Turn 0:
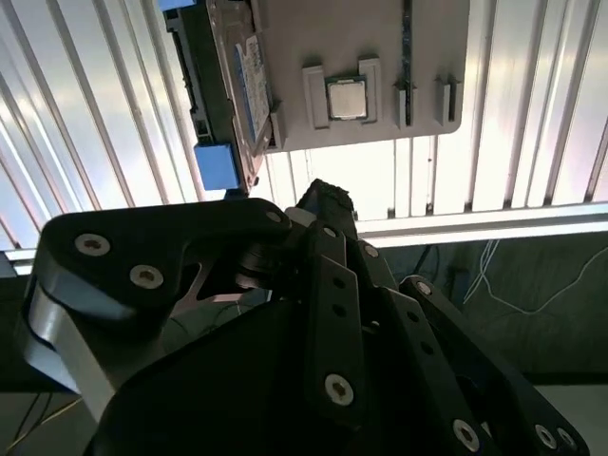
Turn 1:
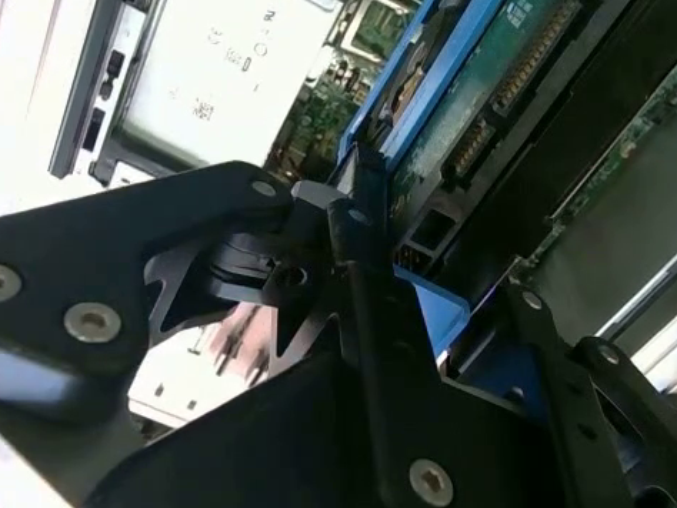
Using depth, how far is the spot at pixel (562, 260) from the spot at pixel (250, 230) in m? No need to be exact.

0.41

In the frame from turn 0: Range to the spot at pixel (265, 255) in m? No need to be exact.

0.11

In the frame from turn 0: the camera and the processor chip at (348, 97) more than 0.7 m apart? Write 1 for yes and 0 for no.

0

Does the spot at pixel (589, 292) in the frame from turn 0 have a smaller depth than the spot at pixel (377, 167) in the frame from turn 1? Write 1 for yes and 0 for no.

0

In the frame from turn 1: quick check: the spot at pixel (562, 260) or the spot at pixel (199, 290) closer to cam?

spot at pixel (199, 290)

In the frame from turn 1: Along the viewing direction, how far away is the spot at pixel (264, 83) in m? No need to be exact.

0.29

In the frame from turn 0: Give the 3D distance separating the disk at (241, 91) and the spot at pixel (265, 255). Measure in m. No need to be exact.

0.14

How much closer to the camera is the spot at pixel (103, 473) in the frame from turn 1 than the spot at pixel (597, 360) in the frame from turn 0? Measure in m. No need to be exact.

1.63

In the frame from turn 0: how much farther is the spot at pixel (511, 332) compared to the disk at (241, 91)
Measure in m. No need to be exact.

1.40

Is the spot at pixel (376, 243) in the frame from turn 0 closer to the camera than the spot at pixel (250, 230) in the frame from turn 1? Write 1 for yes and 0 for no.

0

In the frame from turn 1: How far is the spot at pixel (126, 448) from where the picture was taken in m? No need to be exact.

0.07

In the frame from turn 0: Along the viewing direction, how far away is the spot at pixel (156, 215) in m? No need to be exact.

0.09

